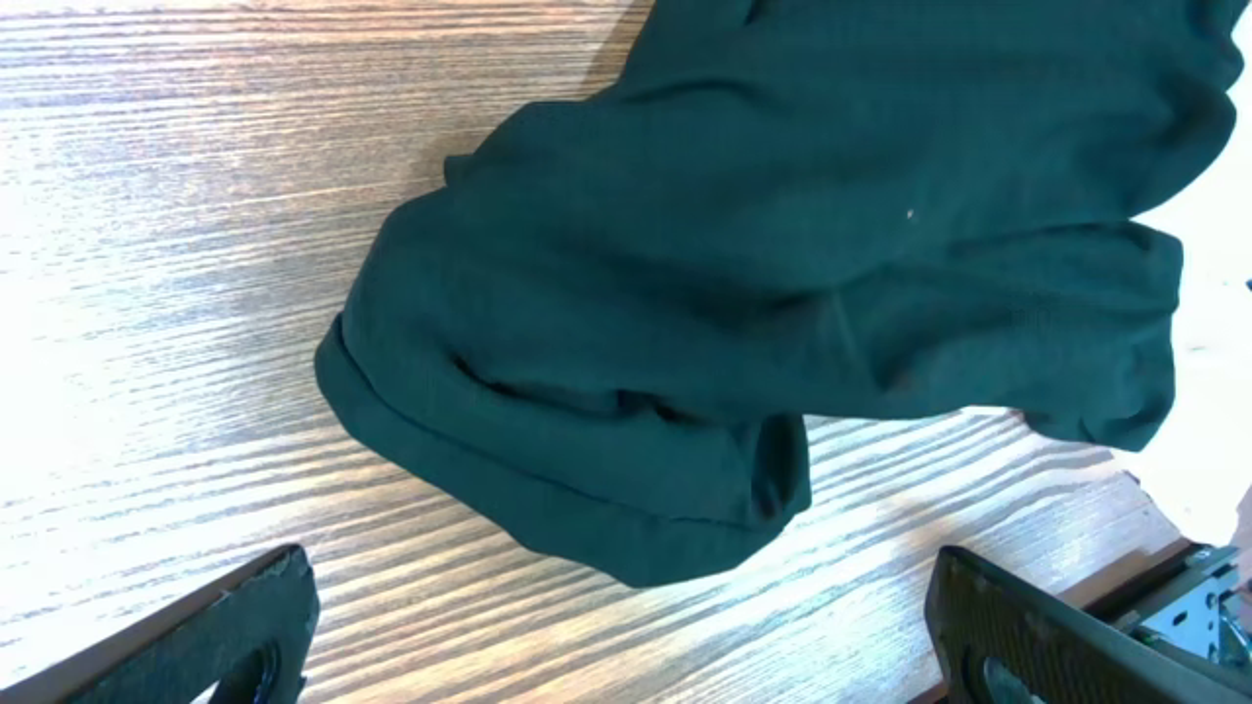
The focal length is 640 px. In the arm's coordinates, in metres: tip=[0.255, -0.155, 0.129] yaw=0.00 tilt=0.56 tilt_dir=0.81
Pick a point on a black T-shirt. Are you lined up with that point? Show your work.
Black T-shirt: at (785, 255)
Where the gripper would land: (478, 440)
Gap right in the image ~ 0.112 m
Gap up in the image ~ 0.062 m
Image right, in the arm's axes = (cos(yaw), sin(yaw)) = (cos(0.00), sin(0.00)) = (1.000, 0.000)
Image up, in the arm's axes = (-sin(yaw), cos(yaw)) = (0.000, 1.000)
Move = gap right * image right + gap up * image up = 0.112 * (1.000, 0.000) + 0.062 * (0.000, 1.000) = (0.112, 0.062) m
Target = tip + move = (0.255, -0.155) + (0.112, 0.062) = (0.367, -0.093) m
Distance to move = sqrt(0.112**2 + 0.062**2) = 0.128 m
Lined up (within 0.02 m)? 0.128 >= 0.02, so no
